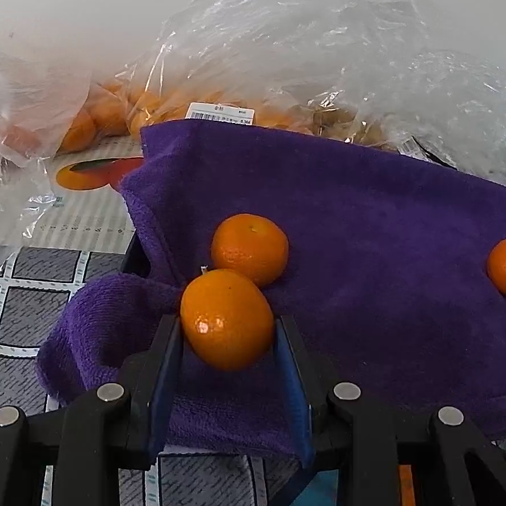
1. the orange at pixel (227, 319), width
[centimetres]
Around 2.8 cm.
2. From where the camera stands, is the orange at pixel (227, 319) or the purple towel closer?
The orange.
